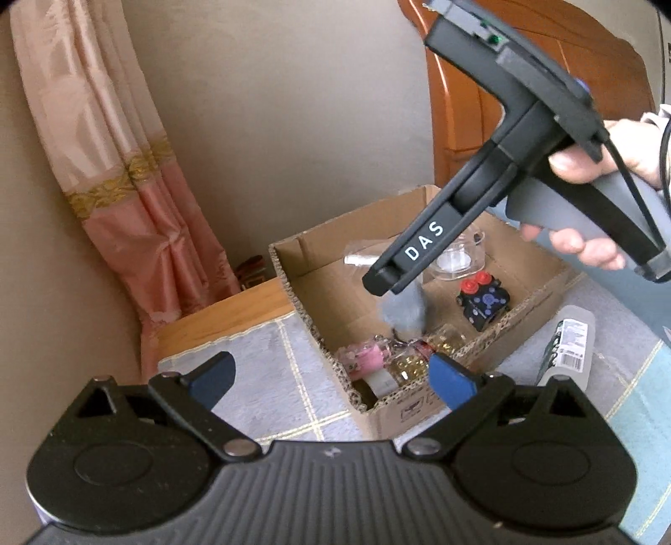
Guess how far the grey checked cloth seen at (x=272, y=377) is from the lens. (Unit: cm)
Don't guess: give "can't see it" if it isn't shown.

31.0

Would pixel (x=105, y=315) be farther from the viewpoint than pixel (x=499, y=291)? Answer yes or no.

Yes

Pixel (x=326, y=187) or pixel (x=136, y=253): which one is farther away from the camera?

pixel (x=326, y=187)

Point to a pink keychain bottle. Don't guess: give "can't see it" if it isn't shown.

(x=364, y=358)

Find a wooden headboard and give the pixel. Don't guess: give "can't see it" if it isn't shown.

(x=469, y=105)

